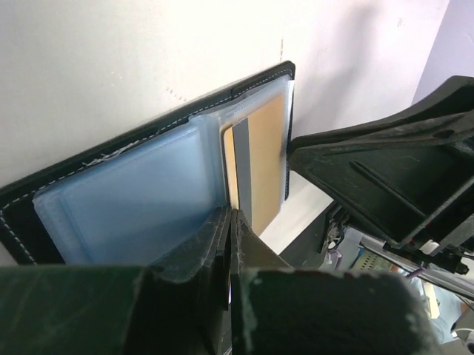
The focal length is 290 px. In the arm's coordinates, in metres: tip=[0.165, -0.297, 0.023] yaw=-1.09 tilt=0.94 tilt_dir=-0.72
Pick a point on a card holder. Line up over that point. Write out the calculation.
Card holder: pixel (76, 212)
Spot straight below the gripper: (219, 206)
Error right in the image ≈ -0.064 m
Error up in the image ≈ 0.036 m (measured in the arm's xy plane; from this camera angle, the point appears below the landing spot)
Image right, in the arm's axes = (cos(yaw), sin(yaw)) = (cos(-1.09), sin(-1.09)) = (0.462, -0.887)
Image up, in the arm's axes = (-sin(yaw), cos(yaw)) = (0.887, 0.462)
Move = error right * image right + error up * image up = -0.064 * (0.462, -0.887) + 0.036 * (0.887, 0.462) = (0.002, 0.073) m
Goal = tip + move = (0.165, -0.297) + (0.002, 0.073) = (0.167, -0.224) m
Distance to move = sqrt(0.002^2 + 0.073^2) = 0.073 m
Lined up already (within 0.02 m)? 0.073 >= 0.02, so no
